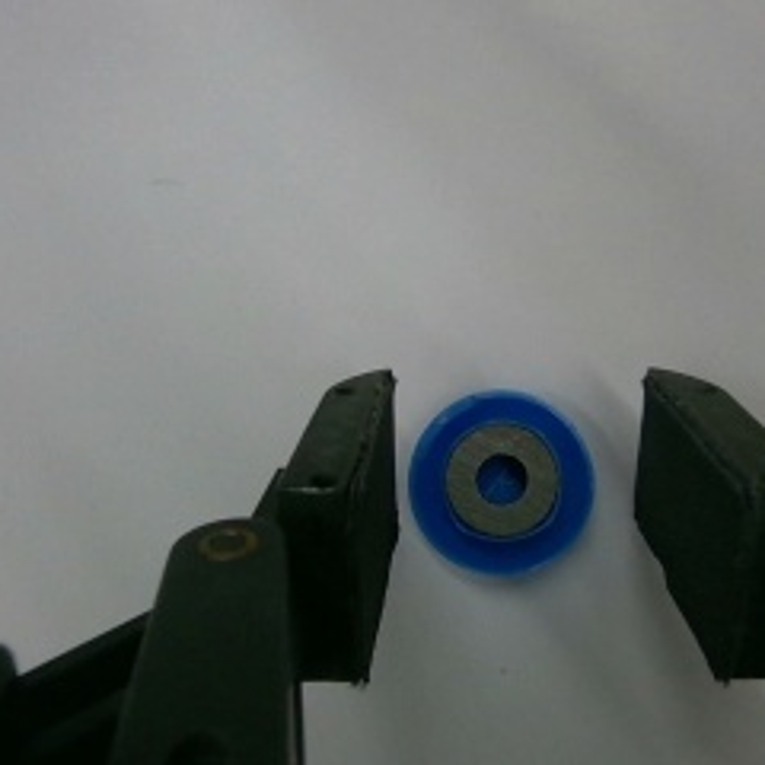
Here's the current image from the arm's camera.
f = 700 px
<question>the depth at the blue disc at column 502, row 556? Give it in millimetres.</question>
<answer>108 millimetres</answer>
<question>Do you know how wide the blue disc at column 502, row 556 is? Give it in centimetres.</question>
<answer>2.9 centimetres</answer>
